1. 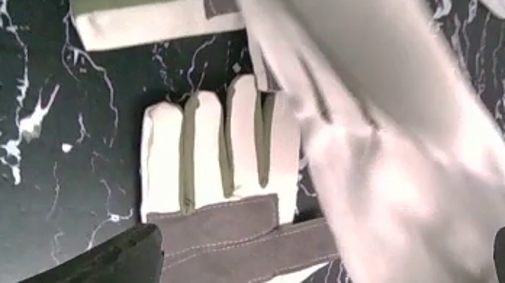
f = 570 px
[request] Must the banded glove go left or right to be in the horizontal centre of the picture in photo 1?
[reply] left
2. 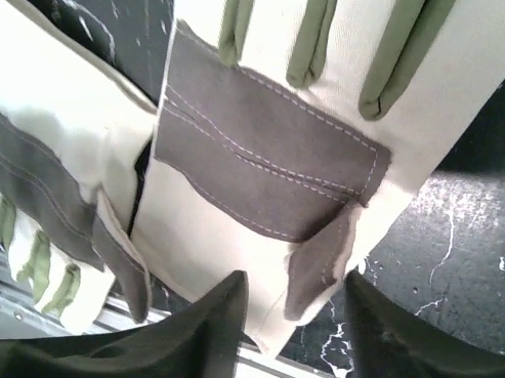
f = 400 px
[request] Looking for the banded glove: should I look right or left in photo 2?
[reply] left
